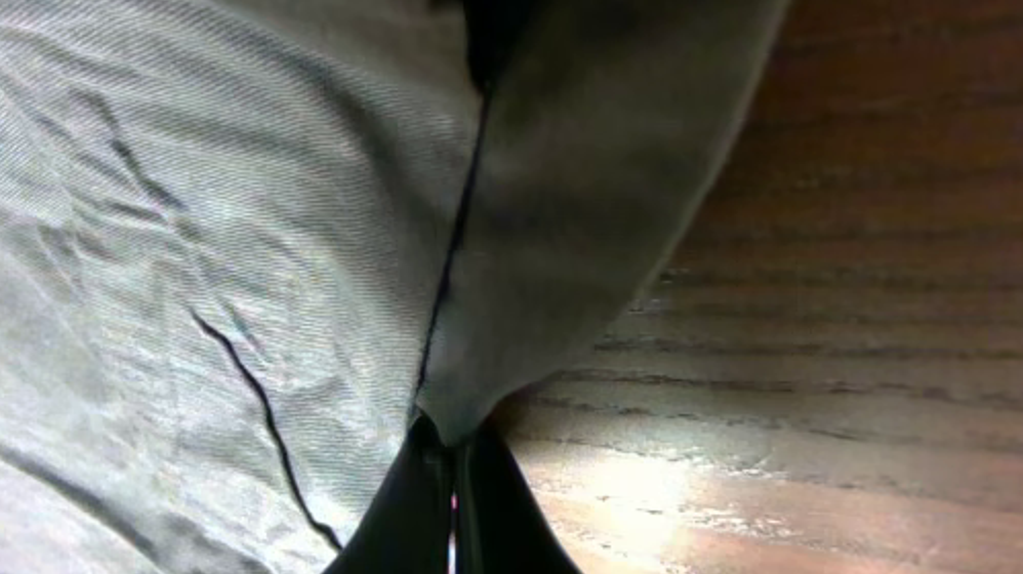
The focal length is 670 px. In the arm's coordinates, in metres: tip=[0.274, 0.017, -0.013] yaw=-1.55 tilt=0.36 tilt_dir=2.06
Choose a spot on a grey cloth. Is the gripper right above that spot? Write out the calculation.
Grey cloth: at (146, 101)
Spot straight below the gripper: (462, 449)
Gap right in the picture ≈ -0.042 m
Gap up in the picture ≈ 0.048 m
Picture right, in the arm's axes = (cos(yaw), sin(yaw)) = (cos(-1.55), sin(-1.55)) = (0.021, -1.000)
Picture up, in the arm's axes = (-sin(yaw), cos(yaw)) = (1.000, 0.021)
Move = gap right × picture right + gap up × picture up = -0.042 × (0.021, -1.000) + 0.048 × (1.000, 0.021) = (0.047, 0.043) m
Goal = tip + move = (0.274, 0.017) + (0.047, 0.043) = (0.321, 0.060) m
Length of the move = √(0.047² + 0.043²) = 0.064 m
Lined up (within 0.02 m)? 0.064 ≥ 0.02, so no
